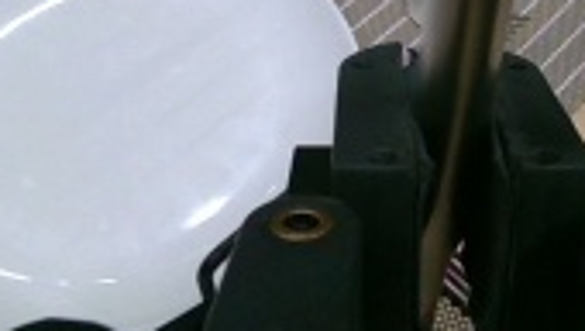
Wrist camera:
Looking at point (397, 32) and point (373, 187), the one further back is point (397, 32).
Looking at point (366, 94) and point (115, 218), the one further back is point (115, 218).
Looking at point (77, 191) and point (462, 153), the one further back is point (77, 191).
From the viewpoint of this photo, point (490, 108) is 0.083 meters away.
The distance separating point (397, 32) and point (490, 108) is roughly 0.263 meters.
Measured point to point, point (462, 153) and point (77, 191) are 0.242 meters apart.
